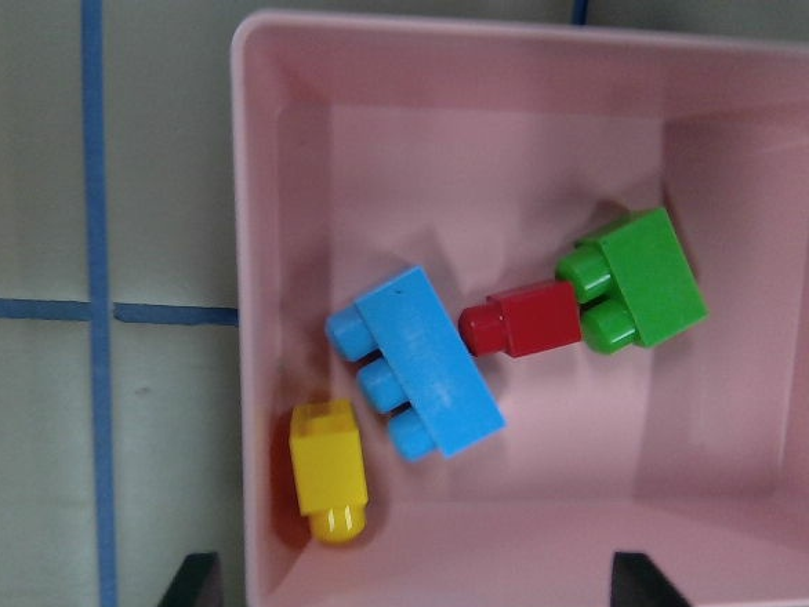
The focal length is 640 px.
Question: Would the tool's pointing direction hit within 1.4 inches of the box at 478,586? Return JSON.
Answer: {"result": false}

